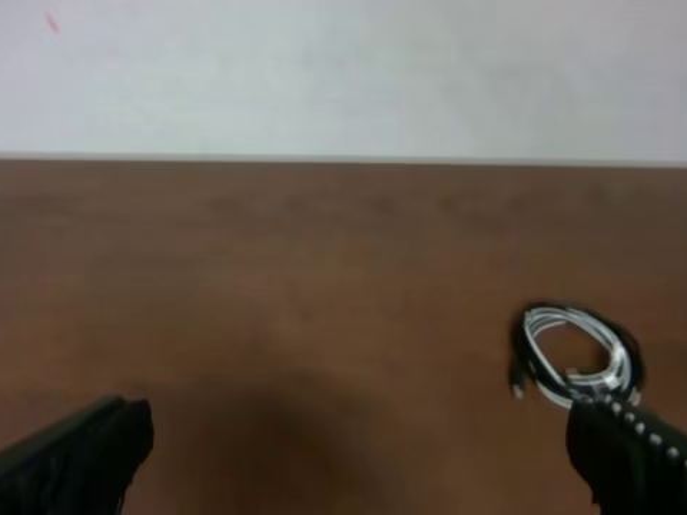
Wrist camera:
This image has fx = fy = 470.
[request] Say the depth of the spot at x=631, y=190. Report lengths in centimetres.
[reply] 69.0 centimetres
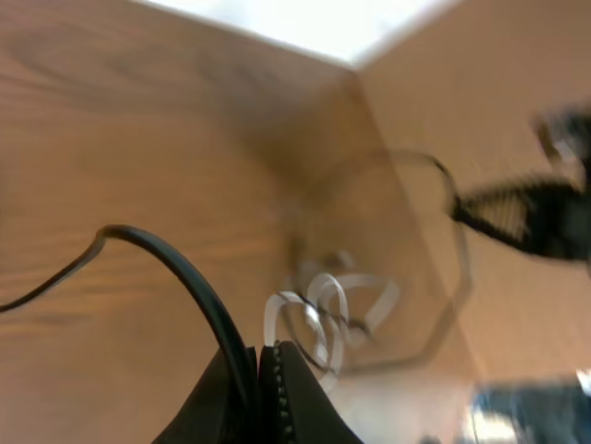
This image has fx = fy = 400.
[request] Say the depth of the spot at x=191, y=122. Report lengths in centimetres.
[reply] 48.6 centimetres
